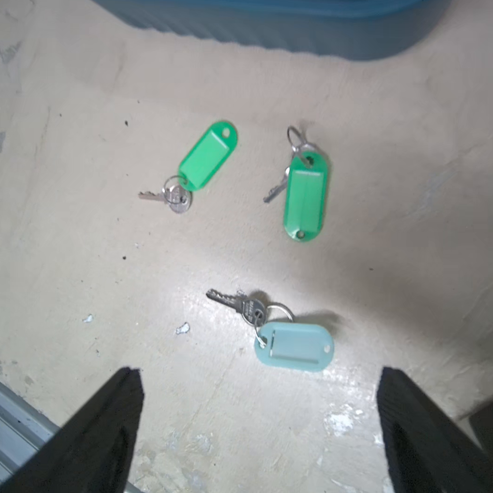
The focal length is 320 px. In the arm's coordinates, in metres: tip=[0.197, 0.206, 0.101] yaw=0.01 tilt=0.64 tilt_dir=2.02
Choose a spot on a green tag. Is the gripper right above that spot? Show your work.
Green tag: pixel (215, 146)
Spot straight below the gripper: (307, 325)
Offset right in the image ~ -0.057 m
Offset up in the image ~ 0.100 m
Image right, in the arm's axes = (cos(yaw), sin(yaw)) = (cos(0.01), sin(0.01)) = (1.000, 0.010)
Image up, in the arm's axes = (-sin(yaw), cos(yaw)) = (-0.010, 1.000)
Move = offset right * image right + offset up * image up = -0.057 * (1.000, 0.010) + 0.100 * (-0.010, 1.000) = (-0.058, 0.099) m
Goal = tip + move = (0.197, 0.206) + (-0.058, 0.099) = (0.139, 0.305) m
Length of the move = sqrt((-0.058)**2 + 0.099**2) = 0.115 m
Lined up (within 0.02 m)? 0.115 >= 0.02, so no
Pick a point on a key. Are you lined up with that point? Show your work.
Key: pixel (250, 308)
Spot straight below the gripper: (307, 325)
Offset right in the image ~ -0.035 m
Offset up in the image ~ 0.005 m
Image right, in the arm's axes = (cos(yaw), sin(yaw)) = (cos(0.01), sin(0.01)) = (1.000, 0.010)
Image up, in the arm's axes = (-sin(yaw), cos(yaw)) = (-0.010, 1.000)
Move = offset right * image right + offset up * image up = -0.035 * (1.000, 0.010) + 0.005 * (-0.010, 1.000) = (-0.035, 0.005) m
Goal = tip + move = (0.197, 0.206) + (-0.035, 0.005) = (0.162, 0.211) m
Length of the move = sqrt((-0.035)**2 + 0.005**2) = 0.035 m
Lined up (within 0.02 m)? 0.035 >= 0.02, so no
